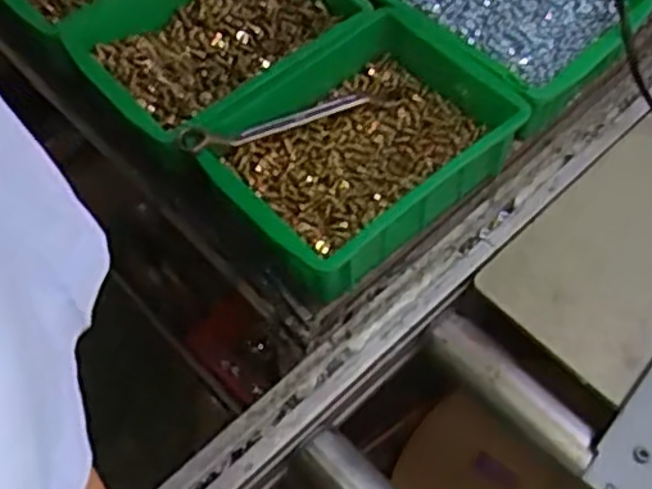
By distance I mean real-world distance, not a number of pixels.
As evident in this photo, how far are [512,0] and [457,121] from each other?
140mm

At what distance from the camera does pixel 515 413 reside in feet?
2.199

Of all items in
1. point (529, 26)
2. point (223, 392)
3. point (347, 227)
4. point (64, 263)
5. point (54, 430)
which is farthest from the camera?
point (223, 392)

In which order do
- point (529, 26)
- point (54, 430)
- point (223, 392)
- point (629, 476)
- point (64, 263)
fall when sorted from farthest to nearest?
1. point (223, 392)
2. point (529, 26)
3. point (629, 476)
4. point (64, 263)
5. point (54, 430)

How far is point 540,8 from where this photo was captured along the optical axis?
0.782m

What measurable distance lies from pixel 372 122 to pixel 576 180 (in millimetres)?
195

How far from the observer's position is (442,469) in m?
0.874

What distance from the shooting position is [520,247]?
2.358ft

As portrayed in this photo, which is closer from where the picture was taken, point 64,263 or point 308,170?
point 64,263

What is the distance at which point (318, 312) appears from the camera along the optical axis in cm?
66.6

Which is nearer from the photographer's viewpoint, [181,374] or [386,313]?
[386,313]

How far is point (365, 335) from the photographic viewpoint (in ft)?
2.213

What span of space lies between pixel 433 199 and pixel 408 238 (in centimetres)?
3.9

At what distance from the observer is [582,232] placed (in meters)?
0.727

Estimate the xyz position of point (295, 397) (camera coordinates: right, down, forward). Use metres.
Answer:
(-0.024, 0.119, 0.650)

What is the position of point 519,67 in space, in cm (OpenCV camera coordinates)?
(17.5, -16.0, 74.1)

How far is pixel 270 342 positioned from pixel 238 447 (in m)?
0.395

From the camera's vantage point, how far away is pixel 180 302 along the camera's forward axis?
44.25 inches

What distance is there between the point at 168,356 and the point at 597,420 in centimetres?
60.4

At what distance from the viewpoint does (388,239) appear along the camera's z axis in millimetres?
686

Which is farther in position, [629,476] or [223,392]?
[223,392]

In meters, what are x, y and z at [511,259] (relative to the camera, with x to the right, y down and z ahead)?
(0.160, 0.013, 0.714)

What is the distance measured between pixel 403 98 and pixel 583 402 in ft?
1.007
